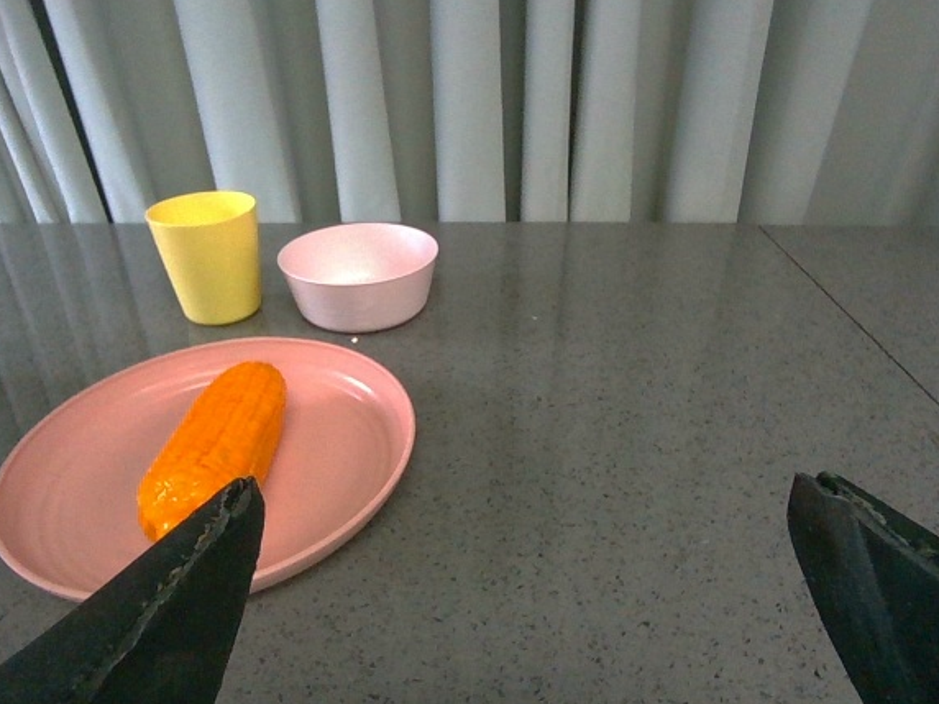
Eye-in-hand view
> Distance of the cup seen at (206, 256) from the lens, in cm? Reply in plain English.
The cup seen at (206, 256) sits 46.0cm from the camera.
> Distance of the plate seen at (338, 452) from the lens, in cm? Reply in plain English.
The plate seen at (338, 452) sits 35.5cm from the camera.
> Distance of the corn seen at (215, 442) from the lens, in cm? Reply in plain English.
The corn seen at (215, 442) sits 29.6cm from the camera.
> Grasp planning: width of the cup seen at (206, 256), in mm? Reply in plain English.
The estimated width of the cup seen at (206, 256) is 68mm.
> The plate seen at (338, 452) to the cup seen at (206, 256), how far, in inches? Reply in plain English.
The 3D distance between the plate seen at (338, 452) and the cup seen at (206, 256) comes to 7.7in.
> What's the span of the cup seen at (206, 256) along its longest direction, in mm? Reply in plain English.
The maximum extent of the cup seen at (206, 256) is roughly 105mm.
